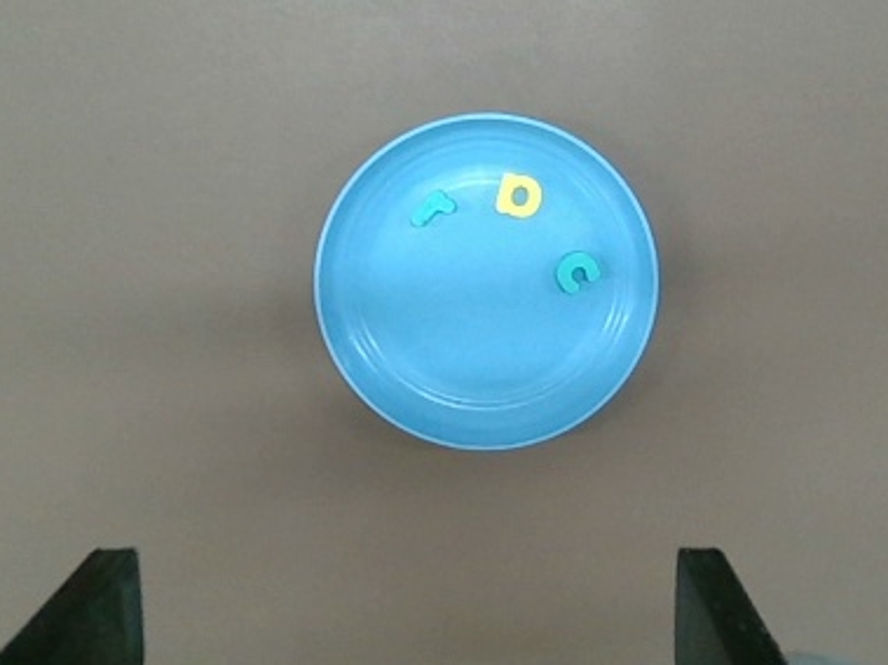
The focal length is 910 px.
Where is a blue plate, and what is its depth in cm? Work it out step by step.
Position in the image: (486, 256)
Edges: (315, 282), (657, 282)
Span in pixels = 657 − 315 = 342 px
True span ≈ 19.7 cm
Distance from the camera = focal length × true span ÷ span in pixels = 910 × 19.7 ÷ 342 = 52.4 cm
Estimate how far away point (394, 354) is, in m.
0.54
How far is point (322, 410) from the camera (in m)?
0.55
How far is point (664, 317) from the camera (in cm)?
55.0
